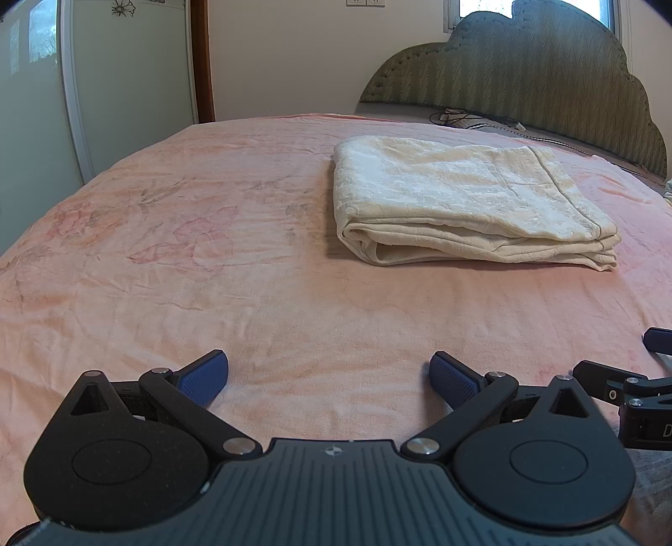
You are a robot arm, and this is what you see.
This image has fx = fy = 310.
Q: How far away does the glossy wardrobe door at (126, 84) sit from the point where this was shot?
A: roughly 29.4 inches
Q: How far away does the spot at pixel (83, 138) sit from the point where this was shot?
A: roughly 24.6 inches
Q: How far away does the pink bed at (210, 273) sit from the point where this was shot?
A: roughly 7.6 inches
